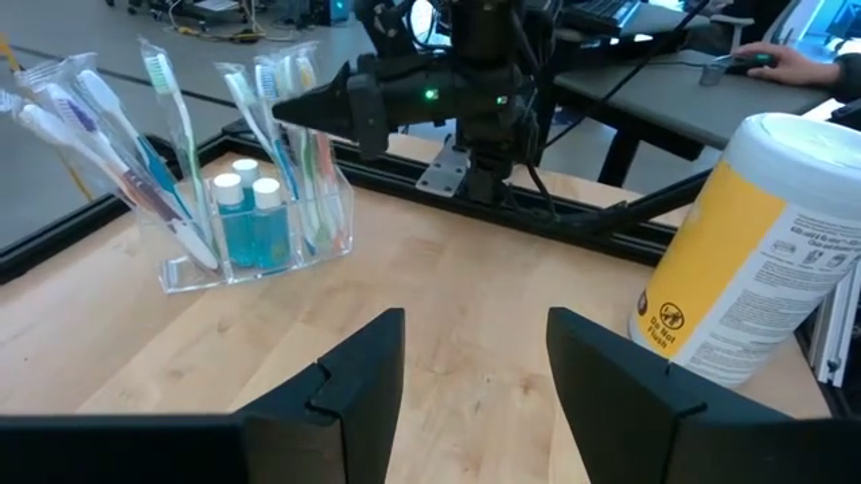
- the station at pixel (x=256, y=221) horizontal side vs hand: left
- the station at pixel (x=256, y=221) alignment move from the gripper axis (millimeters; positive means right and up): (-171, -57)
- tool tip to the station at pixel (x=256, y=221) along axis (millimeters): 279
